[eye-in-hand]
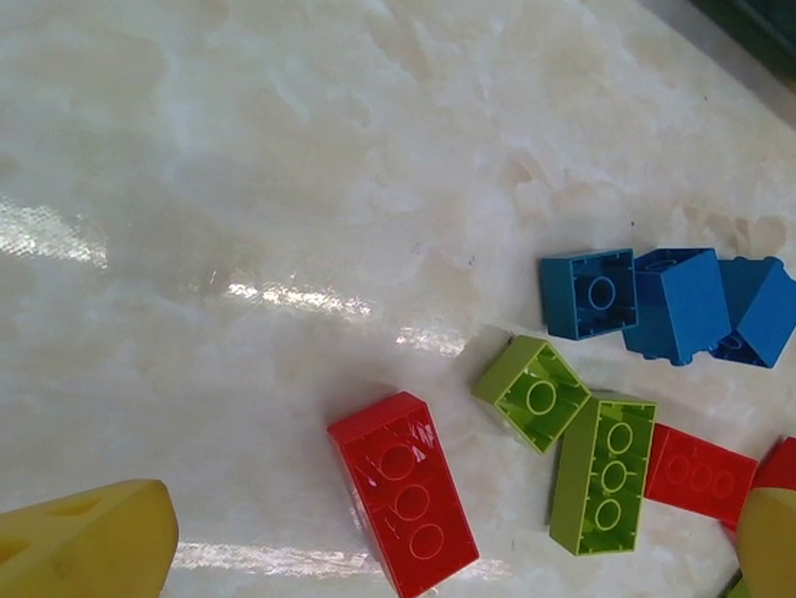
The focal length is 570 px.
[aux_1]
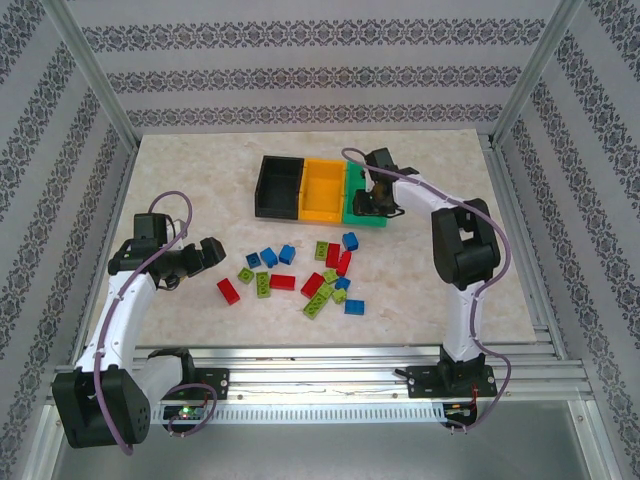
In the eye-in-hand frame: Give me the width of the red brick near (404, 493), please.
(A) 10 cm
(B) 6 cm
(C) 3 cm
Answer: (C) 3 cm
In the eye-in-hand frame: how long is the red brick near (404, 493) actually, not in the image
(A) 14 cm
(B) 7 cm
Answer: (B) 7 cm
